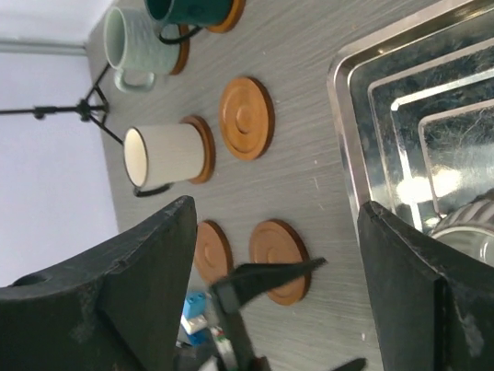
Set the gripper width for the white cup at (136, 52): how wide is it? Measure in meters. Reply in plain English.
That'd be about 0.120m.
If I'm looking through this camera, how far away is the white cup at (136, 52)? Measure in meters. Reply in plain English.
Estimated at 0.578m.
